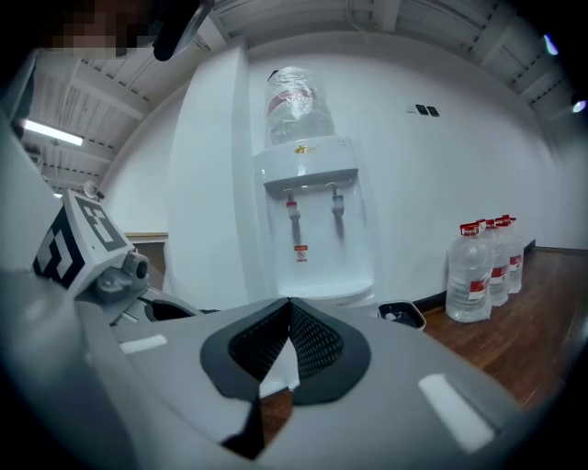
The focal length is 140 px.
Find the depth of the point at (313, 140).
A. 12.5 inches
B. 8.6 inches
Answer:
A
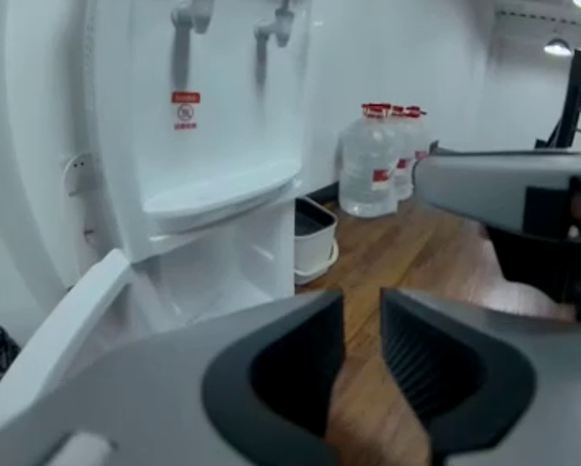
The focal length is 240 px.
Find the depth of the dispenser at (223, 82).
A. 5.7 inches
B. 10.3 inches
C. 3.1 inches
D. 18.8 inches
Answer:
B
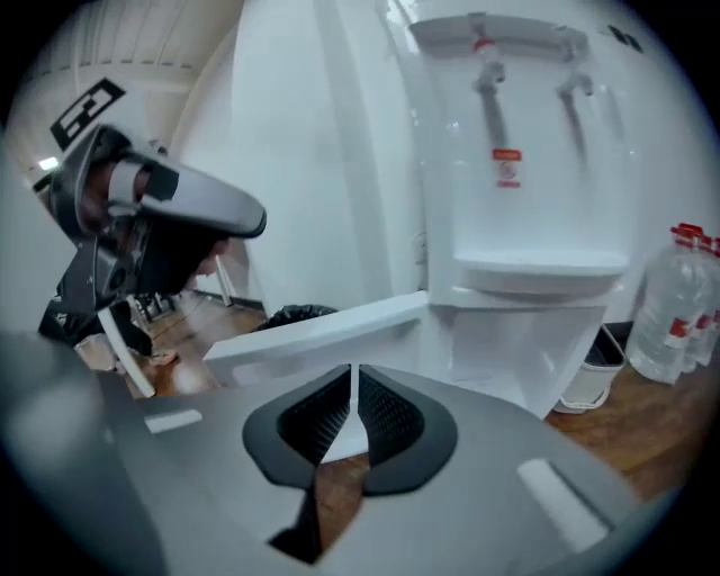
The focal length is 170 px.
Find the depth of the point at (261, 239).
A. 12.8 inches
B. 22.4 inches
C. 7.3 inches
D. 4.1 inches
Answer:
B
